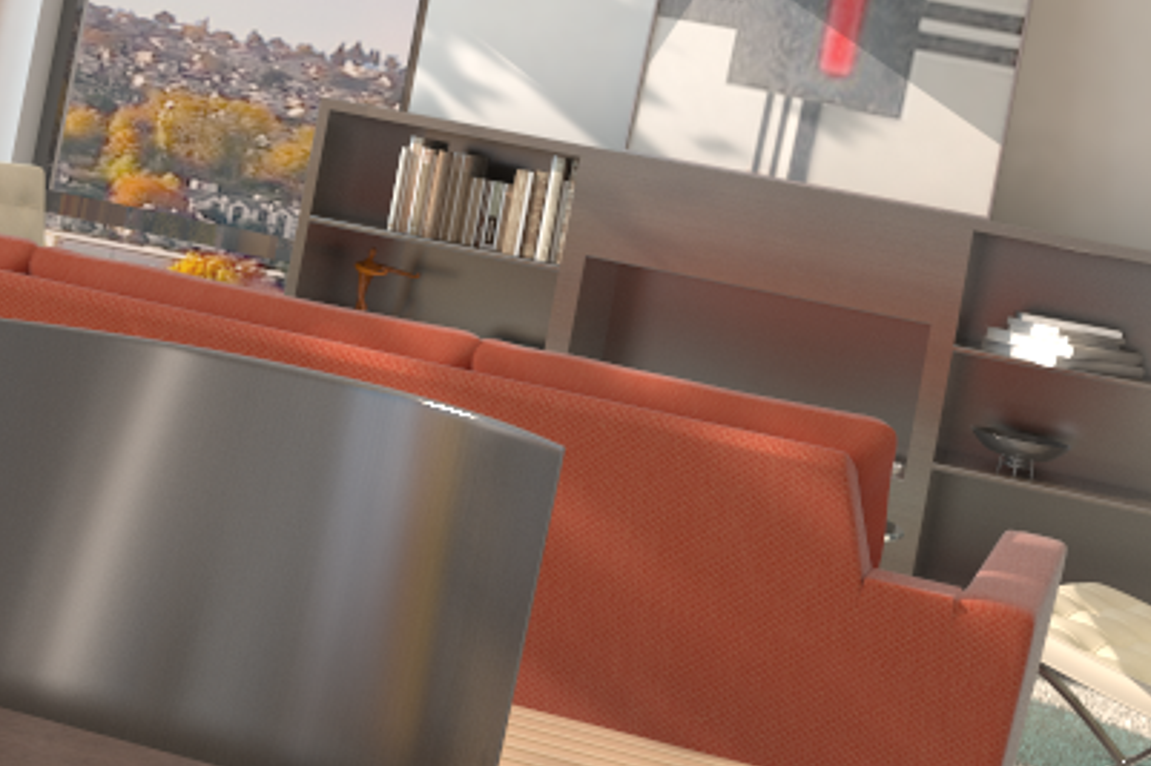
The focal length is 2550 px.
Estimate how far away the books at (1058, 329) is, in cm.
784.2
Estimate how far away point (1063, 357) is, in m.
7.821
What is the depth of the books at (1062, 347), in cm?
784.1
